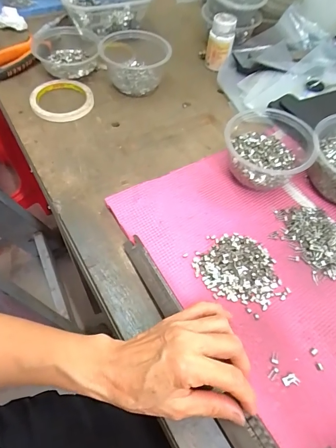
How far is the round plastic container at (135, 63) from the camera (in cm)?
55.1
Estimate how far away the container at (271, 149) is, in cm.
42.8
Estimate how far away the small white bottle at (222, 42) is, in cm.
58.2
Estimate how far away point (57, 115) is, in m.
0.513
